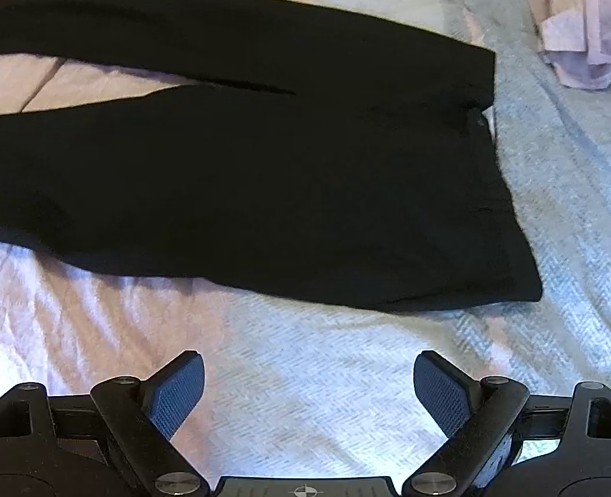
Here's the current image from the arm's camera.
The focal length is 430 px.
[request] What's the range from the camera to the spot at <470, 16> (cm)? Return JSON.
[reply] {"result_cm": 63.3}
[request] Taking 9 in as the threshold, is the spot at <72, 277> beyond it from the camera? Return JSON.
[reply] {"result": true}
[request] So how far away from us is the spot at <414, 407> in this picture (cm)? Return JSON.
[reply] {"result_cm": 33.5}
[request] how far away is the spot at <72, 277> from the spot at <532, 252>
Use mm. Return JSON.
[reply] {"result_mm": 458}
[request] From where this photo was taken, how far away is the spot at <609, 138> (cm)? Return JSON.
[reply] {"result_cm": 51.7}
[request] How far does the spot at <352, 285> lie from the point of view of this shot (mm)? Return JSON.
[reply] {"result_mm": 387}
